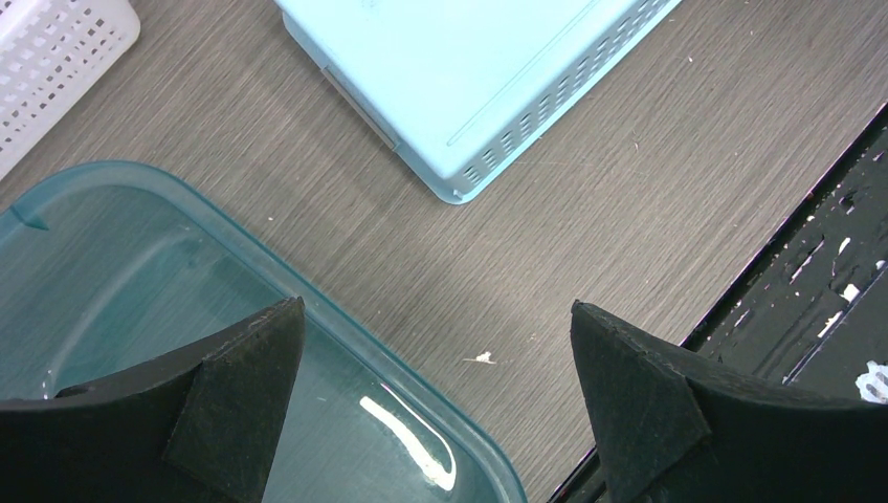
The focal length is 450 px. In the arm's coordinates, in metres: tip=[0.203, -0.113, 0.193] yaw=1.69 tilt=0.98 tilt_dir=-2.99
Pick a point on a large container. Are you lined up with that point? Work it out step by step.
Large container: at (134, 271)
Spot straight below the gripper: (452, 305)
Offset right in the image: about -0.239 m
Offset up in the image: about 0.025 m
Image right, in the arm's axes = (cos(yaw), sin(yaw)) = (cos(1.69), sin(1.69)) = (-0.119, 0.993)
Image up, in the arm's axes = (-sin(yaw), cos(yaw)) = (-0.993, -0.119)
Move = offset right * image right + offset up * image up = -0.239 * (-0.119, 0.993) + 0.025 * (-0.993, -0.119) = (0.004, -0.240) m
New position = tip + move = (0.203, -0.113) + (0.004, -0.240) = (0.207, -0.353) m
Distance to move = sqrt(0.004^2 + (-0.240)^2) = 0.240 m
Lined up (within 0.02 m)? 0.240 >= 0.02, so no
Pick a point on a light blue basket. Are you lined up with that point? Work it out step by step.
Light blue basket: at (461, 73)
Spot straight below the gripper: (452, 305)
Offset right in the image: about 0.008 m
Offset up in the image: about 0.130 m
Image right, in the arm's axes = (cos(yaw), sin(yaw)) = (cos(1.69), sin(1.69)) = (-0.119, 0.993)
Image up, in the arm's axes = (-sin(yaw), cos(yaw)) = (-0.993, -0.119)
Move = offset right * image right + offset up * image up = 0.008 * (-0.119, 0.993) + 0.130 * (-0.993, -0.119) = (-0.130, -0.008) m
New position = tip + move = (0.203, -0.113) + (-0.130, -0.008) = (0.073, -0.121) m
Distance to move = sqrt((-0.130)^2 + (-0.008)^2) = 0.130 m
Lined up (within 0.02 m)? 0.130 >= 0.02, so no
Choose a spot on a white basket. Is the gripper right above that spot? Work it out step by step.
White basket: at (66, 37)
Spot straight below the gripper: (452, 305)
Offset right in the image: about -0.255 m
Offset up in the image: about 0.177 m
Image right, in the arm's axes = (cos(yaw), sin(yaw)) = (cos(1.69), sin(1.69)) = (-0.119, 0.993)
Image up, in the arm's axes = (-sin(yaw), cos(yaw)) = (-0.993, -0.119)
Move = offset right * image right + offset up * image up = -0.255 * (-0.119, 0.993) + 0.177 * (-0.993, -0.119) = (-0.145, -0.274) m
New position = tip + move = (0.203, -0.113) + (-0.145, -0.274) = (0.058, -0.387) m
Distance to move = sqrt((-0.145)^2 + (-0.274)^2) = 0.310 m
Lined up (within 0.02 m)? 0.310 >= 0.02, so no
